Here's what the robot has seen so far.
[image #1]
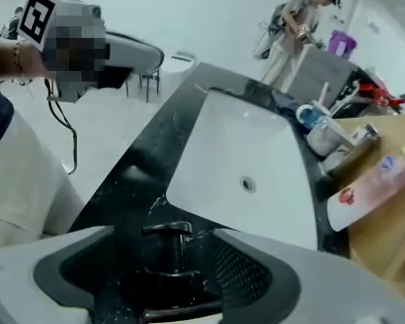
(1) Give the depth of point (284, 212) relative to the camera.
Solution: 27.7 centimetres
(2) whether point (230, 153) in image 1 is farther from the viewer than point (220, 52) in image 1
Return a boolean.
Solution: false
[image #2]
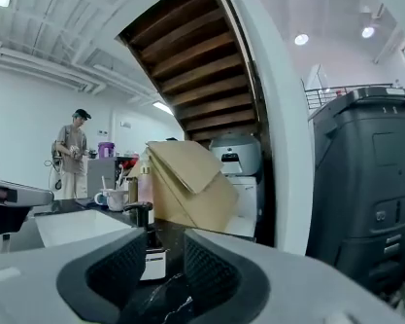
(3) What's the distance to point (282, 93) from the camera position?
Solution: 57.2 centimetres
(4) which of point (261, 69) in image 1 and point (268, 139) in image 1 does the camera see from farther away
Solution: point (261, 69) in image 1
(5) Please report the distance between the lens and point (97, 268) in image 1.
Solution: 5.5 centimetres
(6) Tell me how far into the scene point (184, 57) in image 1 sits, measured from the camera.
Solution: 179.7 centimetres
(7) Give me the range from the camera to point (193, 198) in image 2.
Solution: 53.6 centimetres
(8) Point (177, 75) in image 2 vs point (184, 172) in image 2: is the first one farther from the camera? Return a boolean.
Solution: true
